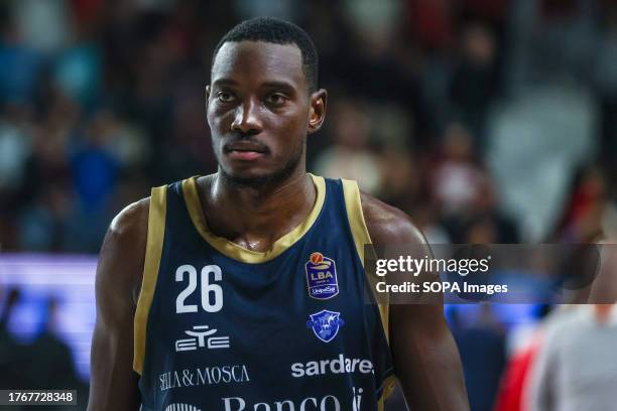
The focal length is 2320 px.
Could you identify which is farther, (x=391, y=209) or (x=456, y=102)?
(x=456, y=102)

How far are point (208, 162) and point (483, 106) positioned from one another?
9.39 feet

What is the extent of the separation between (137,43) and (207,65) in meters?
0.89

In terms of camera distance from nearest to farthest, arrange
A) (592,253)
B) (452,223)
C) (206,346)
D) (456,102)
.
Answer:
(206,346)
(592,253)
(452,223)
(456,102)

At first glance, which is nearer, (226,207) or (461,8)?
(226,207)

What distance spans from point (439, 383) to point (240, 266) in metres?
0.66

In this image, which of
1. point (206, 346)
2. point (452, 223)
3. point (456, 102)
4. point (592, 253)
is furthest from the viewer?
point (456, 102)

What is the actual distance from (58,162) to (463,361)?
6.20m

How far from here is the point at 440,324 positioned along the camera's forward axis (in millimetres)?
6727

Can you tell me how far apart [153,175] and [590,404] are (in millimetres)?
9047

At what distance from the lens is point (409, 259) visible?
6.71m

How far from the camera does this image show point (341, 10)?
847 inches

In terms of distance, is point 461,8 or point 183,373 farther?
point 461,8

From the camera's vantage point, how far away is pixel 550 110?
71.1 ft

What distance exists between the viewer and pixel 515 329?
13562 millimetres

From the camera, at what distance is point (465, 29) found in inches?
829

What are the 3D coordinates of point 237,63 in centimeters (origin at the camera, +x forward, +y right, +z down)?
(656, -20, -40)

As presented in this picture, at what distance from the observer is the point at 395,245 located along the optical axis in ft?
22.0

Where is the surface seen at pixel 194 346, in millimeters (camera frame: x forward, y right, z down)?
(6496, -320, 393)

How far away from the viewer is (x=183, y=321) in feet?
21.5

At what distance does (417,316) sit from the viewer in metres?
6.62

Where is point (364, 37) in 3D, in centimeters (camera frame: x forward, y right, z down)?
(2108, 51, -152)

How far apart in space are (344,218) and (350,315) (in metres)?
0.43
